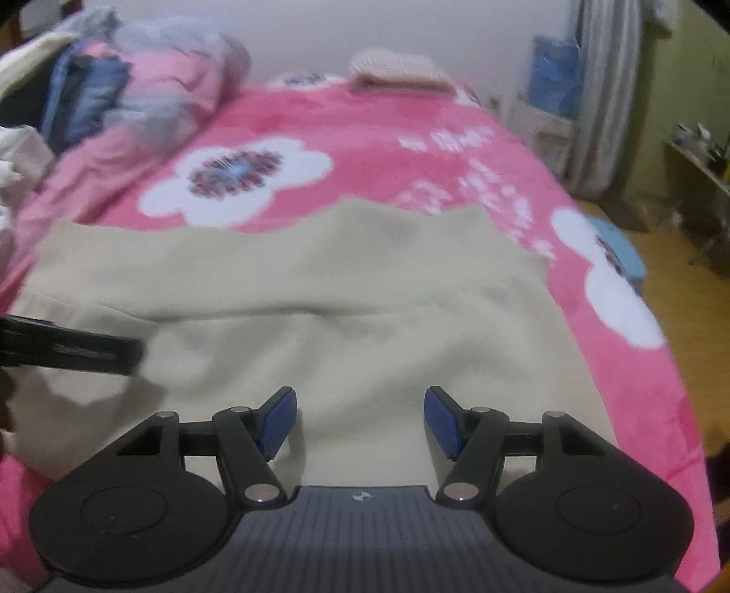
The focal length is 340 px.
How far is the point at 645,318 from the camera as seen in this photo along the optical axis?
220 millimetres

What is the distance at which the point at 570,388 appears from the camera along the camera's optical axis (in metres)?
0.171

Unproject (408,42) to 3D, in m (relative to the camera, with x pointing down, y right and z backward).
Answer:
(-1.242, 0.215, -1.192)

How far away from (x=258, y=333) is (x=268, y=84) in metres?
0.934

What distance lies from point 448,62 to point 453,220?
1.531 metres

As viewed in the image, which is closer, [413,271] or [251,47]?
[413,271]

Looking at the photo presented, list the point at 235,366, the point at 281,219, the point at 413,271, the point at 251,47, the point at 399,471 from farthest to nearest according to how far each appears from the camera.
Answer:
the point at 251,47
the point at 281,219
the point at 413,271
the point at 235,366
the point at 399,471

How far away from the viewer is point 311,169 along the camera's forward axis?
15.13 inches

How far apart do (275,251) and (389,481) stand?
0.166 metres

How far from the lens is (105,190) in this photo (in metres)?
0.334

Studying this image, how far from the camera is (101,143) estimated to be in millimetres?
332

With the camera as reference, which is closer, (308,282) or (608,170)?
(308,282)

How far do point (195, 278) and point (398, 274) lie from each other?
143 millimetres

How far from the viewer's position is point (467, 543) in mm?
43

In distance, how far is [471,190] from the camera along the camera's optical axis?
1.114 ft

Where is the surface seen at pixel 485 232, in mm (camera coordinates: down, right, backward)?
(-61, 94, -242)

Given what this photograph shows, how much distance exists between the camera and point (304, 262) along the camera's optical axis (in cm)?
21.8
